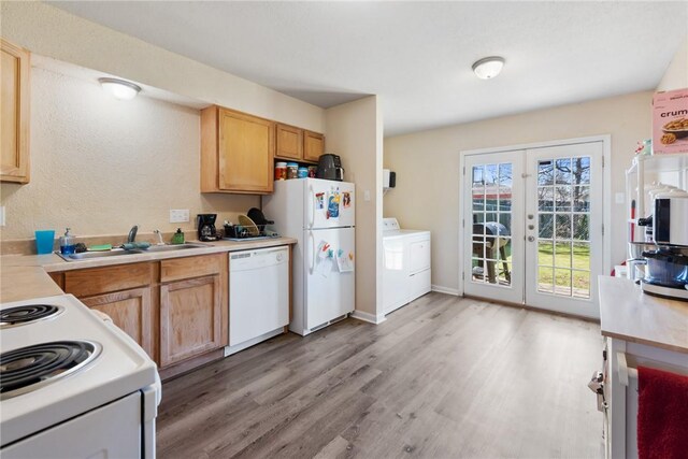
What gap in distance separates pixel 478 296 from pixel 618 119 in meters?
2.43

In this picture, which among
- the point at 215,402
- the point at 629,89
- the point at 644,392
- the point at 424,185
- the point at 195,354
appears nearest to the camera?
the point at 644,392

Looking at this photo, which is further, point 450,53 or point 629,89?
point 629,89

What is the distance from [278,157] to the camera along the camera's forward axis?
314 cm

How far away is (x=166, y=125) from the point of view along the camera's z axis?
2588 millimetres

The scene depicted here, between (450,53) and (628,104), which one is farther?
(628,104)

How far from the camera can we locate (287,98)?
323cm

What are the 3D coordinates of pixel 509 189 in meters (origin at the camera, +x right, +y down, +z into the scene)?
(2.03, -0.49, 3.77)

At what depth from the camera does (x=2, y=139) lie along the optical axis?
1.62 metres

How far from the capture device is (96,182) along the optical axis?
2238 mm

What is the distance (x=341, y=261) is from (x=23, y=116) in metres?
2.48

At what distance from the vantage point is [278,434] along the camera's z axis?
5.32ft

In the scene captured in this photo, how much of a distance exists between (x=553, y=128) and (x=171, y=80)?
3.88 metres

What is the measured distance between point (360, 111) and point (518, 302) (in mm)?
2942

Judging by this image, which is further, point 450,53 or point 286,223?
point 286,223

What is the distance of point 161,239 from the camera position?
2.53m

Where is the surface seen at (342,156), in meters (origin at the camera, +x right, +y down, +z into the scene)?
(-0.02, -0.82, 3.46)

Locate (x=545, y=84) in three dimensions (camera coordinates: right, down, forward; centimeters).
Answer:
(188, -135, 286)

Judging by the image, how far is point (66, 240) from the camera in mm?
2027

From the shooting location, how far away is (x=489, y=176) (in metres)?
3.93

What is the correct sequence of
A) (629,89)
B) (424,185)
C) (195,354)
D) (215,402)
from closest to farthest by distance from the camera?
1. (215,402)
2. (195,354)
3. (629,89)
4. (424,185)

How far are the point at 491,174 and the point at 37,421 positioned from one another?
428 centimetres

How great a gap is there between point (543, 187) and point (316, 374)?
3242 mm
